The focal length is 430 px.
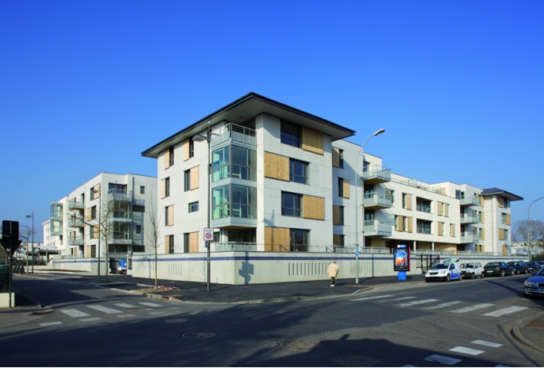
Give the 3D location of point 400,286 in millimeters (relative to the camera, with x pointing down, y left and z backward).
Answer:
(6801, -8561, -28438)

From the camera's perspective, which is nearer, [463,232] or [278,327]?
[278,327]

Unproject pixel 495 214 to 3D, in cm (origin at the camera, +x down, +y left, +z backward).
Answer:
(531, -3856, -7356)

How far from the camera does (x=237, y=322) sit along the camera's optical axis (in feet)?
39.7

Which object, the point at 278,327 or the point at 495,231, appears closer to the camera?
the point at 278,327

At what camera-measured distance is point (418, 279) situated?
34.6 meters

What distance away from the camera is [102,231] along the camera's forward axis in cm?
3862

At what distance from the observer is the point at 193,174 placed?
3769 centimetres

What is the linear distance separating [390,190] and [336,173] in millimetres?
11463

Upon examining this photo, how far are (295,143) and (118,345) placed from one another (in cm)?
2845

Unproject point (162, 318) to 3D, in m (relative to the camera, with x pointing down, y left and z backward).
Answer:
(4.13, 3.36, -13.14)

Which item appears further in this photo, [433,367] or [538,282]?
[538,282]

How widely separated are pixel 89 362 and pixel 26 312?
10056 millimetres

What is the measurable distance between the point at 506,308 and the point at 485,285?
12986 mm

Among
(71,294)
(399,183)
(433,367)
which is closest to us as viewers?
(433,367)

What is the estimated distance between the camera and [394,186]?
51.0m

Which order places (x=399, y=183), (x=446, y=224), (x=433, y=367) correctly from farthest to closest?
(x=446, y=224) → (x=399, y=183) → (x=433, y=367)

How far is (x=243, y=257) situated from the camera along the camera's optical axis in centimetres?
2836

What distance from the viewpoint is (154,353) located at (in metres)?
8.09

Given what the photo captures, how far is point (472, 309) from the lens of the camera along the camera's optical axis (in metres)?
15.7

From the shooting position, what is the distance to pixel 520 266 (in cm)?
4503

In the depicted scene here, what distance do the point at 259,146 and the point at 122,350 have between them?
2567 cm

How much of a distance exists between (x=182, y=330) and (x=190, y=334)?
54cm
